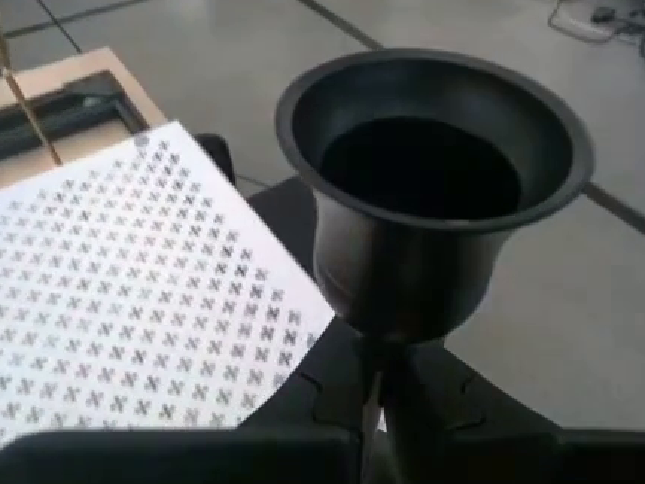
Prompt: closer one? the black candle stick holder @ (428, 173) / the cup @ (402, 270)
Tell me briefly.
Response: The cup, by the look of it.

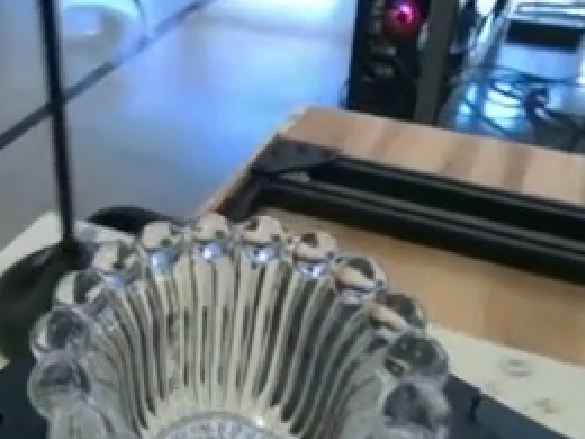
Prompt: closer one? pixel (534, 395) / pixel (336, 219)
Tell me briefly.
Response: Pixel (534, 395), by the look of it.

